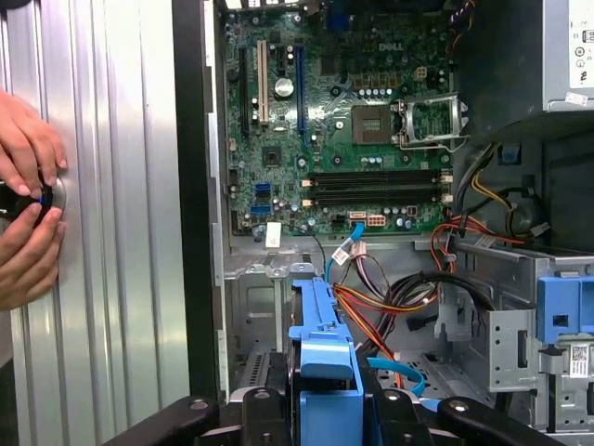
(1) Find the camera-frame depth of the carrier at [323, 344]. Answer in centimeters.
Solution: 13.1 centimeters
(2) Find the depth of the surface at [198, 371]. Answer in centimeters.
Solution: 25.6 centimeters
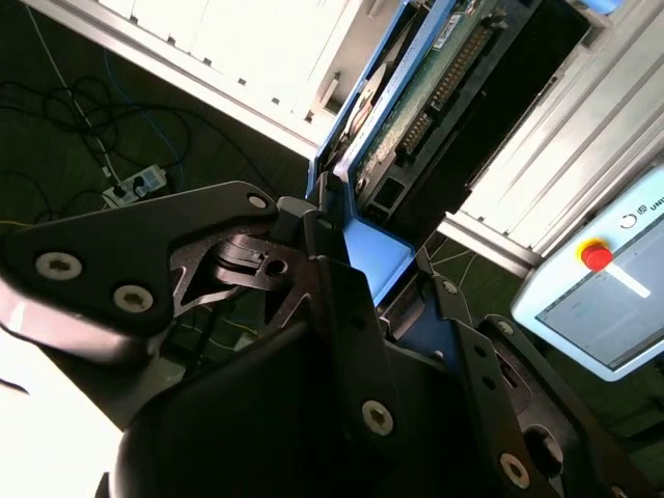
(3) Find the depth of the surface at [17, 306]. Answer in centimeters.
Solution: 6.1 centimeters
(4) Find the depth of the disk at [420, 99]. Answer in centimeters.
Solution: 12.6 centimeters
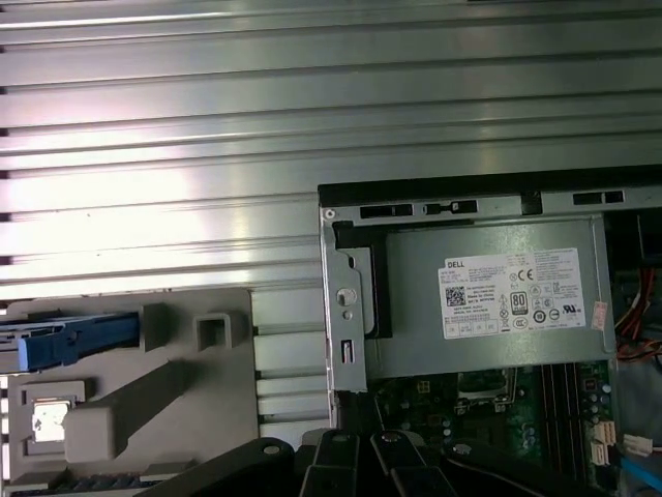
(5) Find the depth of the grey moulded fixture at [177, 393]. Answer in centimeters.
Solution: 34.7 centimeters
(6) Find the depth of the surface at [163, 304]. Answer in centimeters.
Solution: 36.2 centimeters
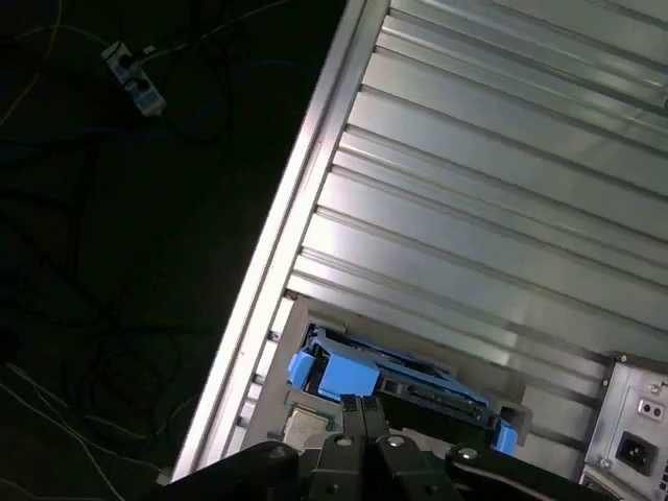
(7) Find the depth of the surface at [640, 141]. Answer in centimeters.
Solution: 38.1 centimeters
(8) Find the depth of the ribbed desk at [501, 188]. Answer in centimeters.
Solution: 37.6 centimeters
